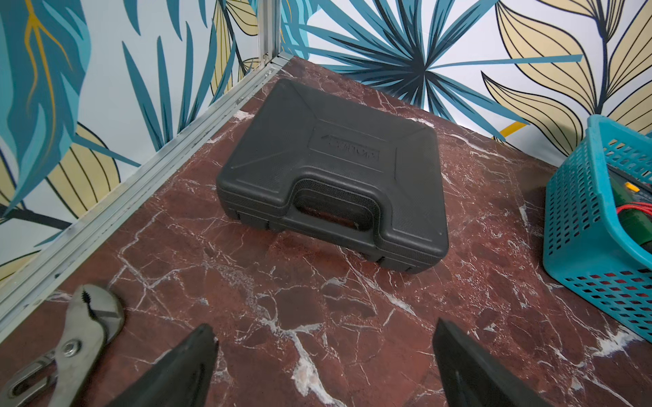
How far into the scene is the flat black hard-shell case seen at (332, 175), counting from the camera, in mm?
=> The depth is 232 millimeters.
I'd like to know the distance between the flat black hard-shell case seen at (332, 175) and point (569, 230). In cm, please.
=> About 30.0 centimeters, straight-line.
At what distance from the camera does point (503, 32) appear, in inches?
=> About 14.3 inches.
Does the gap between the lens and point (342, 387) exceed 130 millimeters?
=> Yes.
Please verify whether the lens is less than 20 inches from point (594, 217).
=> Yes.
